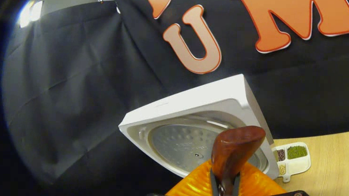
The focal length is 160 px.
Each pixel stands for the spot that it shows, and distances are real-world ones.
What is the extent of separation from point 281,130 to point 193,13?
0.623m

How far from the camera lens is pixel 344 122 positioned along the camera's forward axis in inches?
10.50

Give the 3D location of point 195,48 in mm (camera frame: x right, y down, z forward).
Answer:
(75, -218, 560)

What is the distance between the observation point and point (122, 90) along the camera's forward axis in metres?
0.863

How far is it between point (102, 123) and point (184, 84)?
509mm

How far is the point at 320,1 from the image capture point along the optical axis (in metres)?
0.175

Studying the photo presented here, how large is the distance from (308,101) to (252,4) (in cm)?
40.5

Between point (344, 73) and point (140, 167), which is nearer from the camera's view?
point (344, 73)

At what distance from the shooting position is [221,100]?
125mm

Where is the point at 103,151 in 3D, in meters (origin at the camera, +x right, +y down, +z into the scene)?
(-0.415, 0.326, 0.724)

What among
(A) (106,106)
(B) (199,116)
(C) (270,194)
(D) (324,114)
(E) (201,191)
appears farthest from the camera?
(A) (106,106)

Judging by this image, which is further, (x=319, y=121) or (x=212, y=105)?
(x=319, y=121)

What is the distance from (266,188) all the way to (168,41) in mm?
668

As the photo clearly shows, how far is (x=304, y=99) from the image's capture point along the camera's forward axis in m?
0.361

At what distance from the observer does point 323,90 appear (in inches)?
11.63

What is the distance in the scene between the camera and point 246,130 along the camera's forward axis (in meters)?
0.085

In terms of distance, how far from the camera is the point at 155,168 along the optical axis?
33.99 inches
